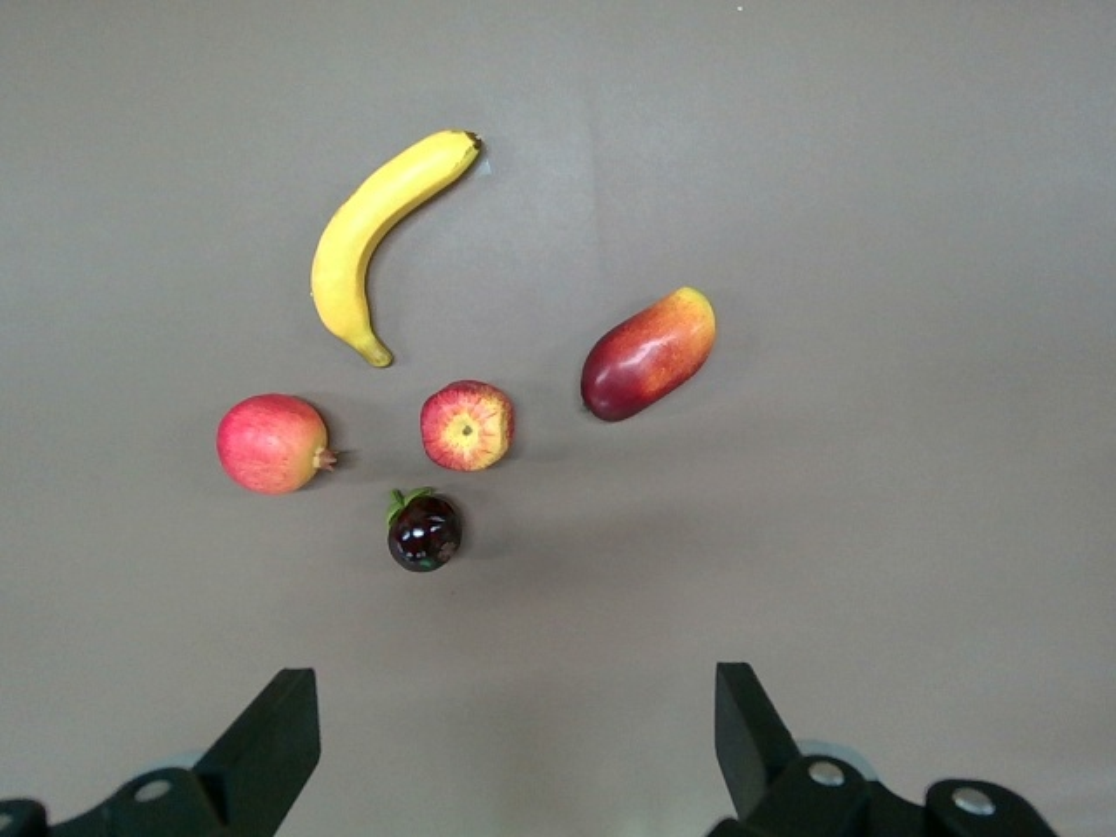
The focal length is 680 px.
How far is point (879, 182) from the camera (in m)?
0.523
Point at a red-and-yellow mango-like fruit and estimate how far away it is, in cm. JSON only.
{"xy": [653, 353], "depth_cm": 49.5}
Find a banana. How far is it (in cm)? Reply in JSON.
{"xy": [440, 157], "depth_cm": 48.3}
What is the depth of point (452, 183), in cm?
51.9
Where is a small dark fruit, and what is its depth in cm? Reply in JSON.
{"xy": [424, 522], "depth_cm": 52.4}
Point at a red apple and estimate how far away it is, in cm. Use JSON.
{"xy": [466, 419], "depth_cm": 49.4}
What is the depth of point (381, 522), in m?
0.572
